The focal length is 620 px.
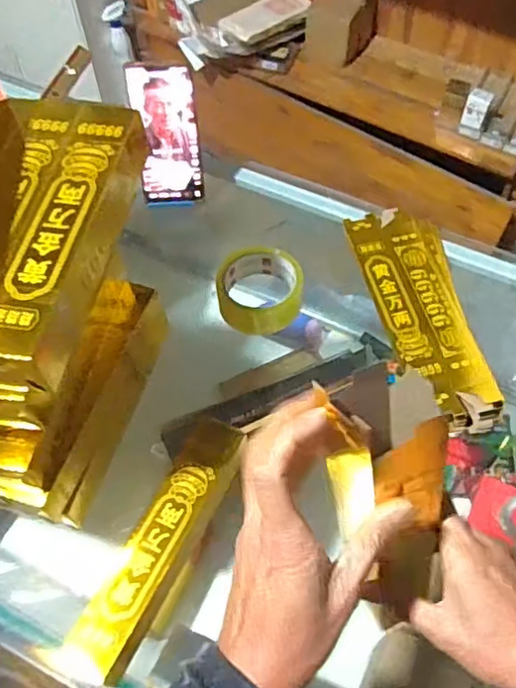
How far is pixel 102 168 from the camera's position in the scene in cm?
45.9

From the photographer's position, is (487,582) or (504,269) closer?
(487,582)

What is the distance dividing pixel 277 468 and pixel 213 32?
61.48 inches

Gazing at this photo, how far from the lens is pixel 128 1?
179.2 cm

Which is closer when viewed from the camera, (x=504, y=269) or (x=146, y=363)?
(x=146, y=363)

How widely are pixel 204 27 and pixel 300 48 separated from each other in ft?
0.830

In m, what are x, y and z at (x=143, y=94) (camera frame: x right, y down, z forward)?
(-0.124, -0.271, 0.714)

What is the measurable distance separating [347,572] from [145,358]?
0.379m

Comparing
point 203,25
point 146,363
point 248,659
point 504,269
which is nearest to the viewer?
point 248,659

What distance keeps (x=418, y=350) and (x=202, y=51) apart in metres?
1.274

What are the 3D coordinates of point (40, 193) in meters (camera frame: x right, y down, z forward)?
(-0.149, -0.101, 0.446)

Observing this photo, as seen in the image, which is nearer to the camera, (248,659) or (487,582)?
(248,659)

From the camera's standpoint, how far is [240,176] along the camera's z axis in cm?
83.0

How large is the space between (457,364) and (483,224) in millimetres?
1002

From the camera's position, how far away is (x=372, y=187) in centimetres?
166.0

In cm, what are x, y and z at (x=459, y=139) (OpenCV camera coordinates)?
(48.2, -48.0, 149.6)

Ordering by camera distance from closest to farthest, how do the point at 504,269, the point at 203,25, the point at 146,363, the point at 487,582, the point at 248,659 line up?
the point at 248,659
the point at 487,582
the point at 146,363
the point at 504,269
the point at 203,25

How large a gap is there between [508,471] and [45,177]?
0.663 m

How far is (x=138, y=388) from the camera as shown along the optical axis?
2.079 feet

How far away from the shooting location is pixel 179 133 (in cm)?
74.2

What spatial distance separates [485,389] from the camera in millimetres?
601

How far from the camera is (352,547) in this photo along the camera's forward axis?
0.316 m

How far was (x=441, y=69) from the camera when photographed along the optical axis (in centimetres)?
160.5
